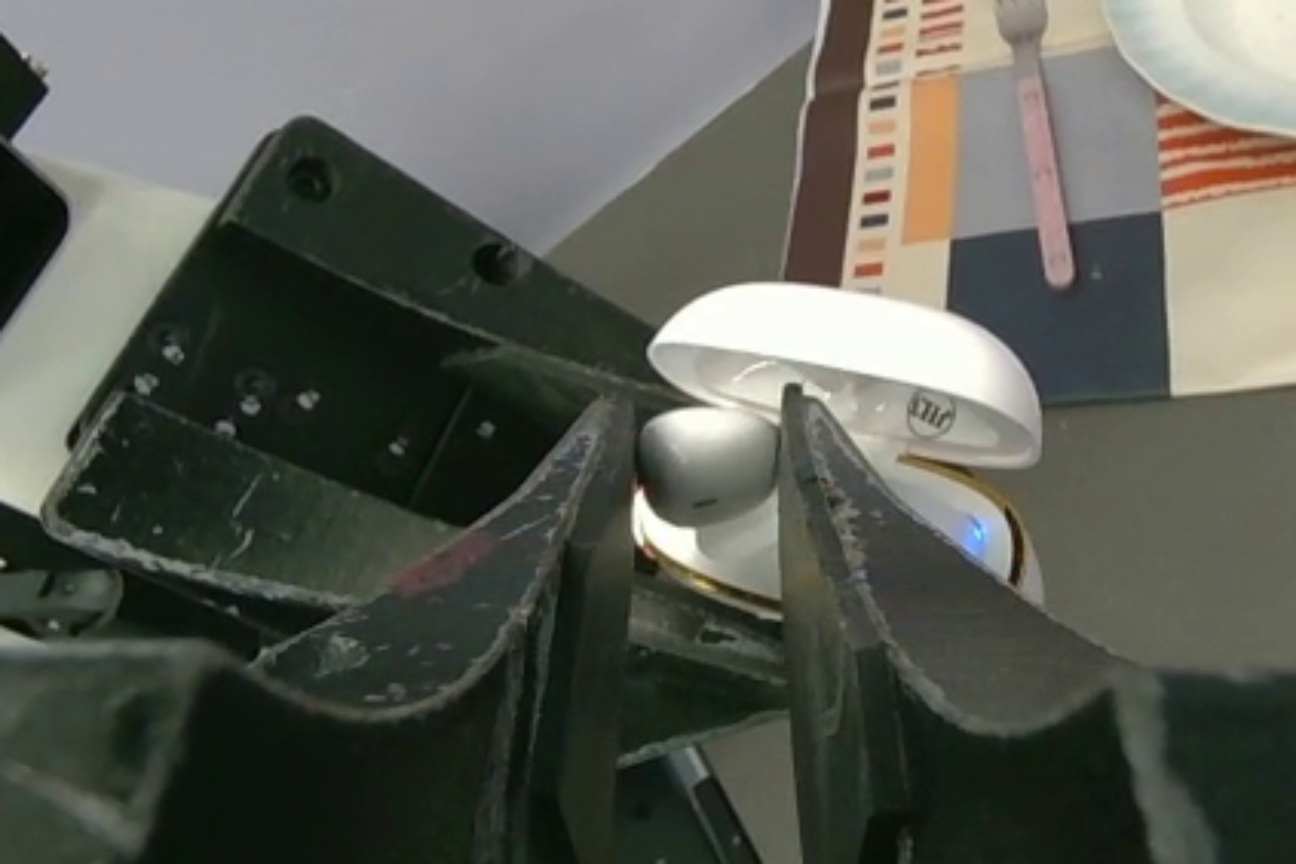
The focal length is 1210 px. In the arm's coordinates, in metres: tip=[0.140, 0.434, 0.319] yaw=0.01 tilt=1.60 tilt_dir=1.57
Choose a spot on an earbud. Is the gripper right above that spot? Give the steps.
Earbud: at (703, 458)
Spot straight below the gripper: (730, 447)
Gap right in the image ~ -0.003 m
Gap up in the image ~ -0.001 m
Image right, in the arm's axes = (cos(yaw), sin(yaw)) = (cos(0.01), sin(0.01)) = (1.000, 0.010)
Image up, in the arm's axes = (-sin(yaw), cos(yaw)) = (-0.010, 1.000)
Move = gap right * image right + gap up * image up = -0.003 * (1.000, 0.010) + (-0.001) * (-0.010, 1.000) = (-0.003, -0.001) m
New position = tip + move = (0.140, 0.434) + (-0.003, -0.001) = (0.137, 0.433) m
Length of the move = sqrt((-0.003)**2 + (-0.001)**2) = 0.003 m
Lined up (within 0.02 m)? 0.003 < 0.02, so yes
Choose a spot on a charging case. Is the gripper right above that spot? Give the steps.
Charging case: at (920, 387)
Spot straight below the gripper: (730, 447)
Gap right in the image ~ 0.026 m
Gap up in the image ~ 0.001 m
Image right, in the arm's axes = (cos(yaw), sin(yaw)) = (cos(0.01), sin(0.01)) = (1.000, 0.010)
Image up, in the arm's axes = (-sin(yaw), cos(yaw)) = (-0.010, 1.000)
Move = gap right * image right + gap up * image up = 0.026 * (1.000, 0.010) + 0.001 * (-0.010, 1.000) = (0.026, 0.001) m
New position = tip + move = (0.140, 0.434) + (0.026, 0.001) = (0.166, 0.435) m
Length of the move = sqrt(0.026**2 + 0.001**2) = 0.026 m
Lined up (within 0.02 m)? 0.026 >= 0.02, so no
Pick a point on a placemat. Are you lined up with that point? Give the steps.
Placemat: at (1248, 265)
Spot straight below the gripper: (730, 447)
Gap right in the image ~ 0.092 m
Gap up in the image ~ 0.225 m
Image right, in the arm's axes = (cos(yaw), sin(yaw)) = (cos(0.01), sin(0.01)) = (1.000, 0.010)
Image up, in the arm's axes = (-sin(yaw), cos(yaw)) = (-0.010, 1.000)
Move = gap right * image right + gap up * image up = 0.092 * (1.000, 0.010) + 0.225 * (-0.010, 1.000) = (0.090, 0.226) m
New position = tip + move = (0.140, 0.434) + (0.090, 0.226) = (0.230, 0.660) m
Length of the move = sqrt(0.090**2 + 0.226**2) = 0.243 m
Lined up (within 0.02 m)? 0.243 >= 0.02, so no
